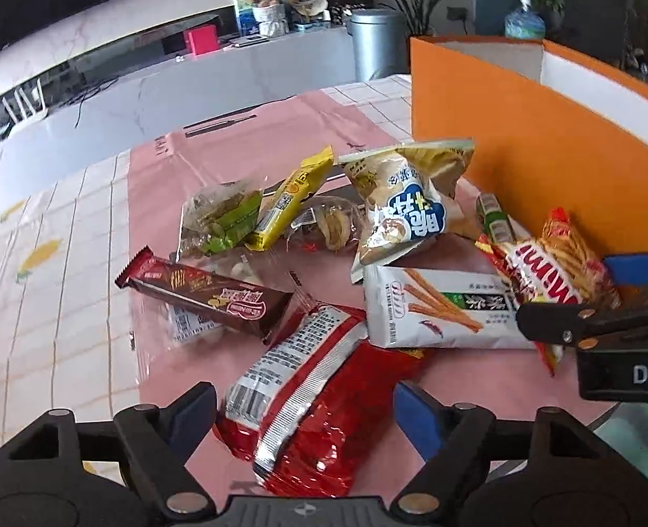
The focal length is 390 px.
Please tell me the depth of point column 376, row 328 as seen from the camera. In inches, please.
about 8.3 inches

Distance from camera to point column 167, row 400: does it exceed 10 inches? (Y/N)
N

Tell me how far into the scene point column 95, row 71 sits, measured from the camera. In inches, please.
about 58.0 inches

Give me the range from the camera to point column 49, row 366. In inches, please.
about 9.0 inches

what depth is point column 156, row 41 at
In inches, please.
about 60.8 inches

How far is it from point column 156, row 41 over to point column 376, row 328 (inches)?
about 75.3 inches

Give me the range from the camera to point column 83, row 91. In inches, please.
about 56.2 inches

How far away does point column 345, row 506 sit from the point where this was shot (inches)?
about 2.3 inches

